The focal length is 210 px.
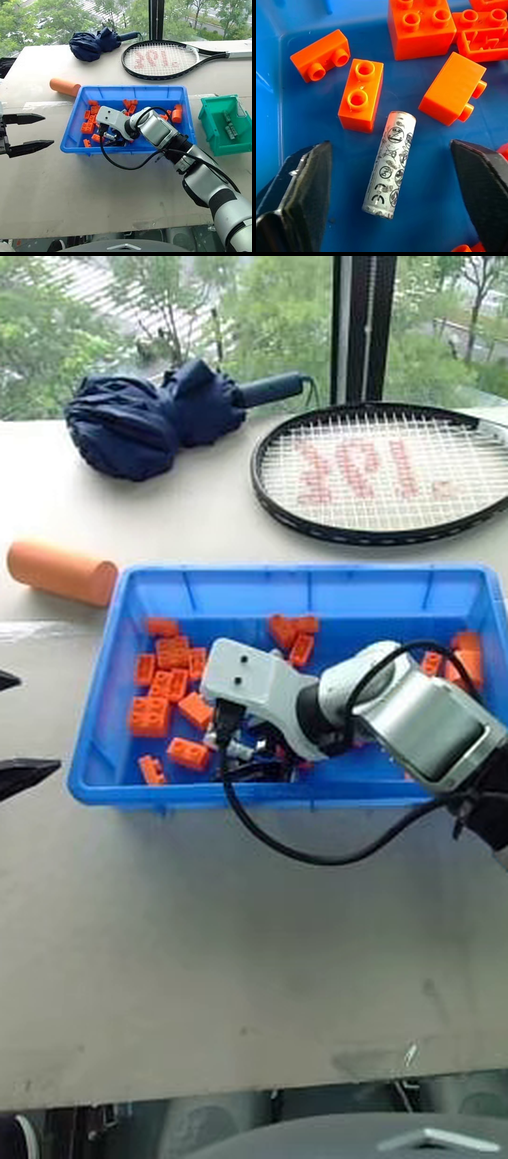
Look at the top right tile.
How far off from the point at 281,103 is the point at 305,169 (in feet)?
0.201

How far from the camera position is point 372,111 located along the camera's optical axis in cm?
9.7

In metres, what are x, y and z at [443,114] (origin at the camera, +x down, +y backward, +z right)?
(-0.006, -0.106, 0.031)

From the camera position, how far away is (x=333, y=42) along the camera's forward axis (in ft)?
0.365

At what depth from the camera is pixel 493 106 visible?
119 mm

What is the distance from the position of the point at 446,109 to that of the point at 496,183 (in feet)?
0.140

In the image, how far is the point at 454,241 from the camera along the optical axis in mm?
95

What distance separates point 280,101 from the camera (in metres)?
0.113

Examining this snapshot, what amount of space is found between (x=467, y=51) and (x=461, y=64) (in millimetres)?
13

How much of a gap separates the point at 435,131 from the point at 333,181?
6.0cm

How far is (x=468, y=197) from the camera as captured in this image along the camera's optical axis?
0.288ft

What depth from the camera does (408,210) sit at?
3.94 inches

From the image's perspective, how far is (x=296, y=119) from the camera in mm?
111

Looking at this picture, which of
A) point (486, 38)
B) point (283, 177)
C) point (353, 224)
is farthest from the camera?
point (486, 38)

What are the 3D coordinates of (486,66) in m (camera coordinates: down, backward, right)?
(-0.035, -0.127, 0.062)

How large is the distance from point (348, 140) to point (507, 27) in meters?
0.106

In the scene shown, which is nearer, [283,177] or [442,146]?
[283,177]

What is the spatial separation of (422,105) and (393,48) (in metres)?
0.041

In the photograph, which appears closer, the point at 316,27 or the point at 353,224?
the point at 353,224

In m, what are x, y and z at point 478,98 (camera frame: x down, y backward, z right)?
(-0.015, -0.120, 0.054)

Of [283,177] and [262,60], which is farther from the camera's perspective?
[262,60]

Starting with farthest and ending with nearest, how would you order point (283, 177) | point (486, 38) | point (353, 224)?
point (486, 38), point (353, 224), point (283, 177)

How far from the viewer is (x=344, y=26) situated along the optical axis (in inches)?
5.15
